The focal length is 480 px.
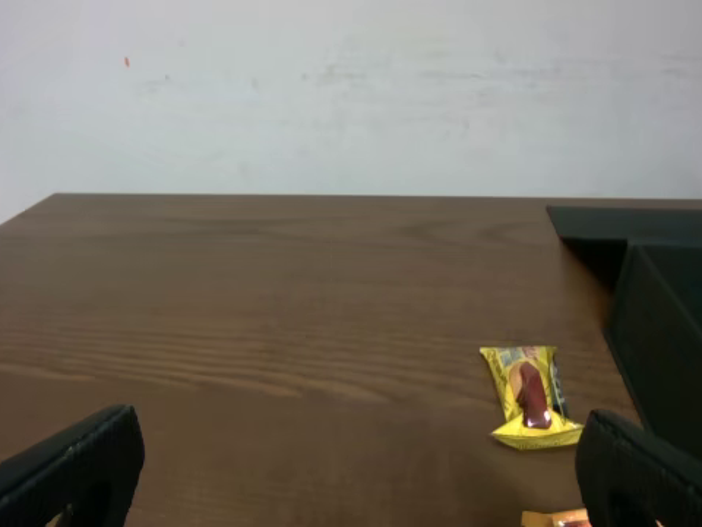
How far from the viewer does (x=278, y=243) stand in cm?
52.4

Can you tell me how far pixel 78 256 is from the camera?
20.64 inches

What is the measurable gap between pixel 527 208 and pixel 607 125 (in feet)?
0.492

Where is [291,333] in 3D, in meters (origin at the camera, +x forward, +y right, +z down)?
(0.390, -0.048, 0.057)

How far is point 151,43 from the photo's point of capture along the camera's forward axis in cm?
61.5

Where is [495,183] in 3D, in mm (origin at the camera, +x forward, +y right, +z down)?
(638, 195, -108)

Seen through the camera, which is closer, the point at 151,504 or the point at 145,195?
the point at 151,504

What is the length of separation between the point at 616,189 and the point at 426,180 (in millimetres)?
249

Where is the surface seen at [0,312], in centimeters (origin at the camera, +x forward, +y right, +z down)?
(43.8, -32.3, 4.5)

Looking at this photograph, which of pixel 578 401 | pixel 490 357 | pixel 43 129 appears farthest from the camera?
pixel 43 129

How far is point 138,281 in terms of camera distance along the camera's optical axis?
1.547ft

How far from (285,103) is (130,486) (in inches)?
23.40

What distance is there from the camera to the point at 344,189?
0.675m

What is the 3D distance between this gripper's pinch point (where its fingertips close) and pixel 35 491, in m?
0.053

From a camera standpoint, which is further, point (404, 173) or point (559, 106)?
point (404, 173)

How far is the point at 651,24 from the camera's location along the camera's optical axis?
1.715ft

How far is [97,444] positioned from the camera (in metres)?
0.081

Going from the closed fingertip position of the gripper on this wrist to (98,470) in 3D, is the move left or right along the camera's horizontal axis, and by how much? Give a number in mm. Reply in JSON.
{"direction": "left", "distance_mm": 44}

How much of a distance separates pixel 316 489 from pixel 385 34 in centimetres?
50.8

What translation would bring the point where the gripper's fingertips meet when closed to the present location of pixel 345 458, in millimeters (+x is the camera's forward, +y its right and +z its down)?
(188, -3, 83)

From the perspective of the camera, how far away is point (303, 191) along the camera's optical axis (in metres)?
0.686

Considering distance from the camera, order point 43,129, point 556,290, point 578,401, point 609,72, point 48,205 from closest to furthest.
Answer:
point 578,401, point 556,290, point 609,72, point 48,205, point 43,129

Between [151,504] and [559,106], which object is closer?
[151,504]

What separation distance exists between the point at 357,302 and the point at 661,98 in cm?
45.3

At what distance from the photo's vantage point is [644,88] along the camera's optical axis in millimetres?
555

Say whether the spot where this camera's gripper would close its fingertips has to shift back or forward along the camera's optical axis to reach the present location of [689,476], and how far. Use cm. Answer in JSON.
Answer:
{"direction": "back", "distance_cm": 3.0}

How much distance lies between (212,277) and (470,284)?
249 mm
